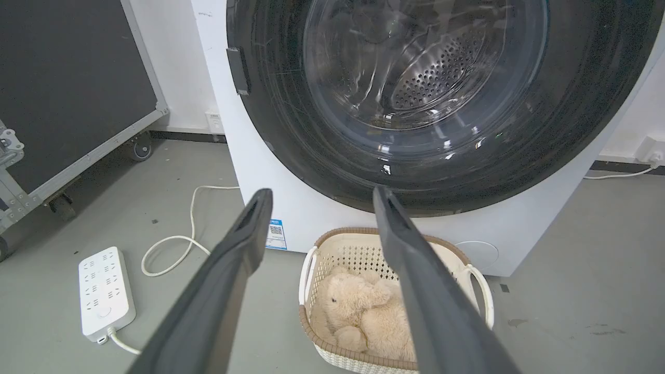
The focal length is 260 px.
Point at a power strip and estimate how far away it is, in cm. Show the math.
Position in the image: (107, 302)
Endpoints: (80, 301), (129, 290)
Size in the image = sqrt((129 - 80)**2 + (301 - 290)**2) = 50 px
True size ~ 11.1 cm
Depth = focal length * true size / size in the image = 260 * 11.1 / 50 = 57.7 cm
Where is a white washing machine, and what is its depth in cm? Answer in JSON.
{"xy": [451, 100], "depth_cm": 39.2}
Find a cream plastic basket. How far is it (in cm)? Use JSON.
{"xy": [347, 247], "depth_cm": 54.5}
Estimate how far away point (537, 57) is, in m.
0.315
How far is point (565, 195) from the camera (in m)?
0.413
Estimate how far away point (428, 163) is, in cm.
40.1
